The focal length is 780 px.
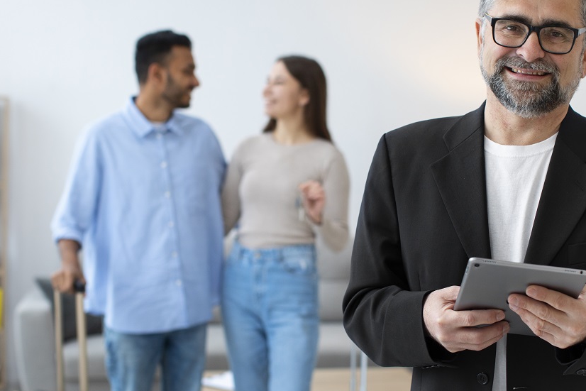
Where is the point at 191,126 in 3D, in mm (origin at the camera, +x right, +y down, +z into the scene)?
(-324, -219, 2519)

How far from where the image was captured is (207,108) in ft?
15.1

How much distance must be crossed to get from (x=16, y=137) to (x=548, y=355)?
13.3ft

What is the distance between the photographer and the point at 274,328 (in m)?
2.34

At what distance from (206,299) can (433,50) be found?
92.3 inches

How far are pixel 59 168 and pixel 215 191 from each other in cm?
237

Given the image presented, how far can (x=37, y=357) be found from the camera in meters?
3.63

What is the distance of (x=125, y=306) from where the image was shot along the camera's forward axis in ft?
7.74

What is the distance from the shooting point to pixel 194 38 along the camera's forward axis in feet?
15.0

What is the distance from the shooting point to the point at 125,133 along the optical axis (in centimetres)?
244

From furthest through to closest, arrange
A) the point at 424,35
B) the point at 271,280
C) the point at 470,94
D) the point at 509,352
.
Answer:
the point at 424,35 > the point at 470,94 > the point at 271,280 > the point at 509,352

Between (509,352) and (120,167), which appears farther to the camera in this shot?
(120,167)

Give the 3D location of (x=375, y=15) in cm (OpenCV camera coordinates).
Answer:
(48, -103, 449)

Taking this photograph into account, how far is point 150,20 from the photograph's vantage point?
180 inches

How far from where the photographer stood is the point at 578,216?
103 cm

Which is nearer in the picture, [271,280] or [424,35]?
[271,280]

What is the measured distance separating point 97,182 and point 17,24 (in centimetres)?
251

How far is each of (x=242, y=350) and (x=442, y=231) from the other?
1.39 metres

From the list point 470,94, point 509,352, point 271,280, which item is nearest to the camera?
point 509,352

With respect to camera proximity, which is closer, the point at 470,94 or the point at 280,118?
the point at 280,118

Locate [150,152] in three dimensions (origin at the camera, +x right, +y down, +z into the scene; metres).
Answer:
(-0.44, -0.13, 2.43)

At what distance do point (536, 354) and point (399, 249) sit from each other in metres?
0.25

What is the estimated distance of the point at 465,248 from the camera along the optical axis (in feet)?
3.53
